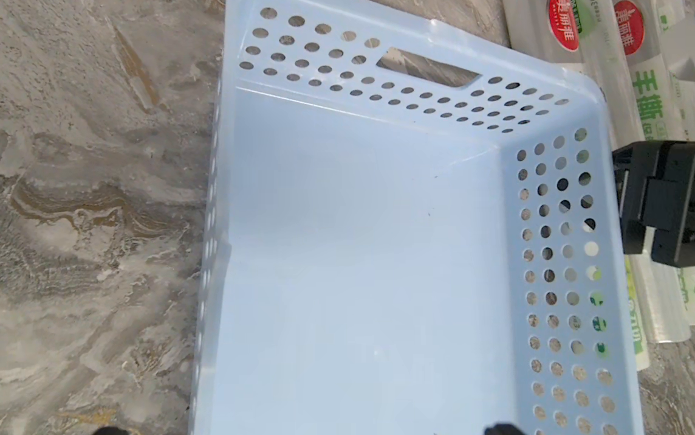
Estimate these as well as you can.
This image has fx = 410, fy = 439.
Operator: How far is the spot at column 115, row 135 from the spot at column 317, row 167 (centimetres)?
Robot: 12.2 centimetres
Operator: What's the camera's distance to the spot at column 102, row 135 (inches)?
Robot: 8.4 inches
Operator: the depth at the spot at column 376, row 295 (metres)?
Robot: 0.273 metres
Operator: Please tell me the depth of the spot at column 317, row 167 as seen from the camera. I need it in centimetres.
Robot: 26.8 centimetres
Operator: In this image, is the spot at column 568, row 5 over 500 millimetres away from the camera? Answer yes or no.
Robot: no
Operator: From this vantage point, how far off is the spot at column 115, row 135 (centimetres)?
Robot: 21.7 centimetres
